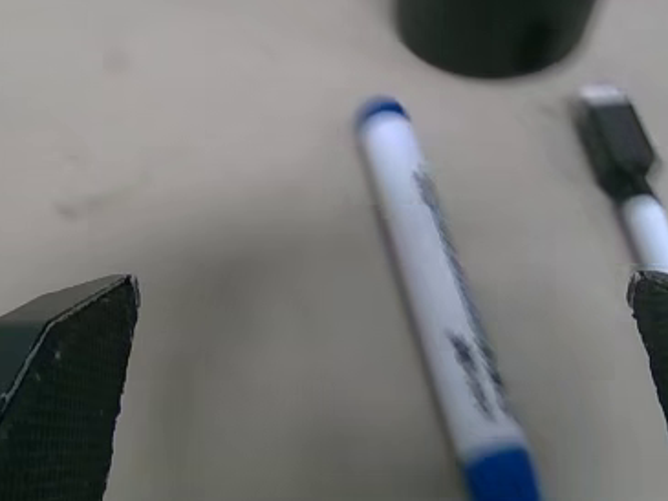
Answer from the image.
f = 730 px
The point at column 315, row 417 appears at a camera distance of 15.0 centimeters.
The depth of the blue-capped marker at column 452, row 364 is 14.3 centimeters.
Depth-wise, of the point at column 64, row 298 and the point at column 394, row 139, the nearer is the point at column 64, row 298.
The distance between the lens and the point at column 387, row 476 is 14.5 centimeters.
The photo places the point at column 377, row 394 at a depth of 15.4 centimeters.
The camera sees the point at column 412, row 286 at a depth of 15.5 centimeters.
